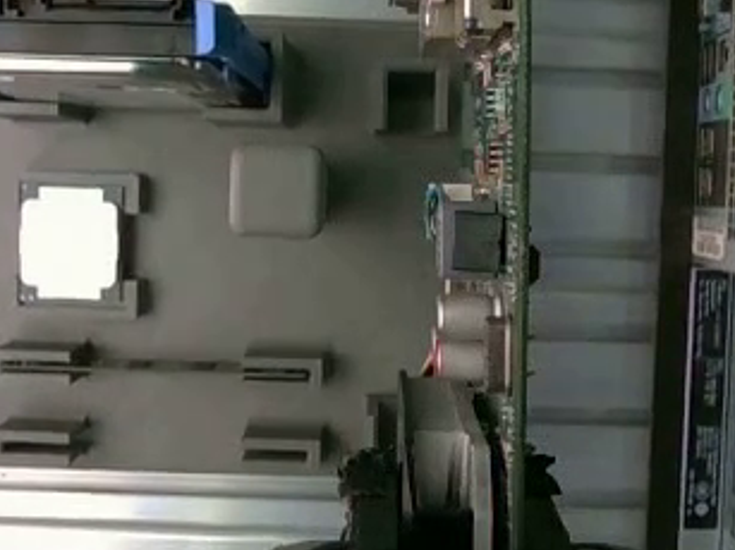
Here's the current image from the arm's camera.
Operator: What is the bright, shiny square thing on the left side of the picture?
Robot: It looks like a computer processor chip sitting in a grey holder.
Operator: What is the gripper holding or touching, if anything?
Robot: A green circuit board
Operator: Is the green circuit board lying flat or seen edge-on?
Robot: Seen edge-on
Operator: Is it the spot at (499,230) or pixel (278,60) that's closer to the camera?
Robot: The spot at (499,230)
